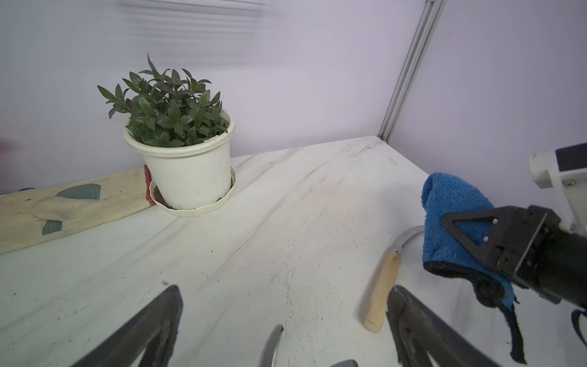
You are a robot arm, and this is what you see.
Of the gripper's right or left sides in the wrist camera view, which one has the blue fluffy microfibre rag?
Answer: right
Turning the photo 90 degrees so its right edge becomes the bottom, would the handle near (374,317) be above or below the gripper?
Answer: below
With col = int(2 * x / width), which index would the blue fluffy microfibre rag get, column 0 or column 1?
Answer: column 1
